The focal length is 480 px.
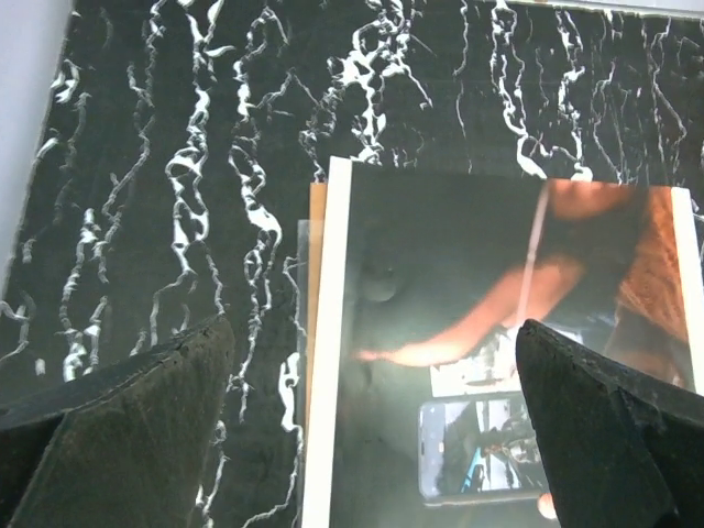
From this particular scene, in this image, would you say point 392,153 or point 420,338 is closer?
point 420,338

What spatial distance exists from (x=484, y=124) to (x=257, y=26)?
213 millimetres

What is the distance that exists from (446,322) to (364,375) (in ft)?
0.230

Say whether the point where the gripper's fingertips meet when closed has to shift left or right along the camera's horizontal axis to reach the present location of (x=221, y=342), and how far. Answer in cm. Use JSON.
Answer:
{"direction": "left", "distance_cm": 4.6}

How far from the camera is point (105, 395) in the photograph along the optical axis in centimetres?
8.7

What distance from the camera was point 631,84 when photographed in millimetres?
414

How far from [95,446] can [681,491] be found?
9.1 centimetres

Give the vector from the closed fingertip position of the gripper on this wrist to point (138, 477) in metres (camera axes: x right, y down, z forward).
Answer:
(-0.048, 0.023, -0.055)

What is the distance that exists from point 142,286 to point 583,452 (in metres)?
0.321

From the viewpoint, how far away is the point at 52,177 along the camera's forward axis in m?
0.370

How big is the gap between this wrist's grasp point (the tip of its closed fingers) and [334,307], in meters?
0.196

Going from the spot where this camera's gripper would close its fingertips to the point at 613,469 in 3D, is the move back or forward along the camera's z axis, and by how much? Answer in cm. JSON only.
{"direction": "back", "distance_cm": 6.4}

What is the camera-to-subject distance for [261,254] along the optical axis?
356 millimetres

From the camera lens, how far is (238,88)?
39.8cm

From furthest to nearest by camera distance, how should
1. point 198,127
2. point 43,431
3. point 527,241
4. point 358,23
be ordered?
point 358,23, point 198,127, point 527,241, point 43,431

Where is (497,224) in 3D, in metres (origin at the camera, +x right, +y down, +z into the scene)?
(0.114, -0.030, 0.365)

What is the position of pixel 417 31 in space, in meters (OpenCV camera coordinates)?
(0.059, -0.208, 0.422)

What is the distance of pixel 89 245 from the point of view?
35.6 centimetres

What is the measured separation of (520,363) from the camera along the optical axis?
0.141 metres

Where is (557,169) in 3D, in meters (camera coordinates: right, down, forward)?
(0.171, -0.079, 0.387)

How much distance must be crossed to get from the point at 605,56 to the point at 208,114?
14.04 inches

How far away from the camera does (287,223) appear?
36.4cm

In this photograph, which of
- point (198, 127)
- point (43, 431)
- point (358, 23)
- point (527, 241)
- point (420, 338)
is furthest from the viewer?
point (358, 23)

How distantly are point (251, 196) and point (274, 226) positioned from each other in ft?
0.100

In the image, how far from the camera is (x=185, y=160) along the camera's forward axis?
1.237ft

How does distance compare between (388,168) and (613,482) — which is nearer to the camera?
(613,482)

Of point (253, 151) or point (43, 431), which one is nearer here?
point (43, 431)
